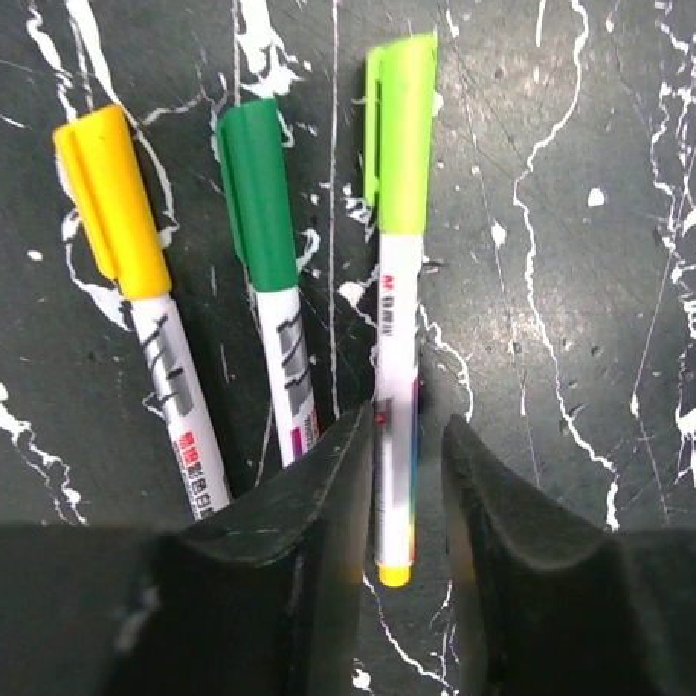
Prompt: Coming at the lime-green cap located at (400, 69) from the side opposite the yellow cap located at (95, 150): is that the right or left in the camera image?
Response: right

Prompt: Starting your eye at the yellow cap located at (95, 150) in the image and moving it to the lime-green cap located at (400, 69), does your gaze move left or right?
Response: right

